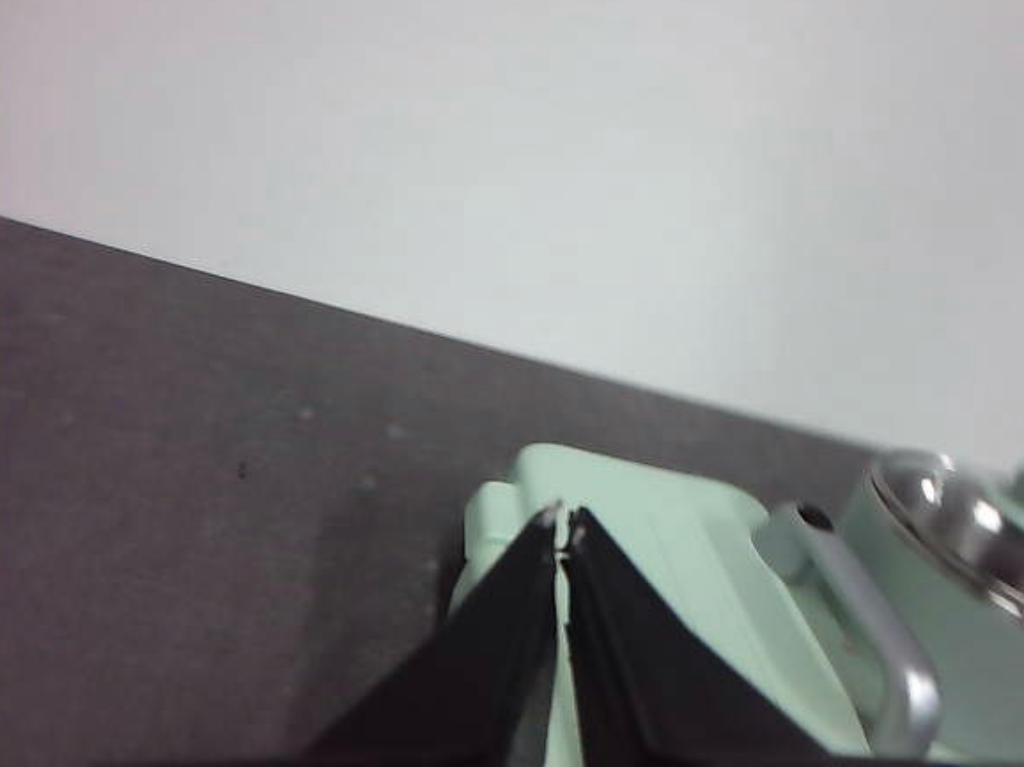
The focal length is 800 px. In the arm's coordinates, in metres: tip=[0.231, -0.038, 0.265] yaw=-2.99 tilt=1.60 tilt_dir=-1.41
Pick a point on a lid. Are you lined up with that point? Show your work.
Lid: at (1000, 532)
Going straight down, the gripper lands: below the picture
Offset right in the picture ≈ 0.272 m
Offset up in the picture ≈ 0.273 m
Picture right, in the arm's axes = (cos(yaw), sin(yaw)) = (cos(-2.99), sin(-2.99)) = (-0.989, -0.151)
Picture up, in the arm's axes = (-sin(yaw), cos(yaw)) = (0.151, -0.989)
Move = offset right × picture right + offset up × picture up = 0.272 × (-0.989, -0.151) + 0.273 × (0.151, -0.989) = (-0.228, -0.311) m
Goal = tip + move = (0.231, -0.038) + (-0.228, -0.311) = (0.003, -0.349) m
Length of the move = √((-0.228)² + (-0.311)²) = 0.386 m
Lined up (within 0.02 m)? 0.386 ≥ 0.02, so no
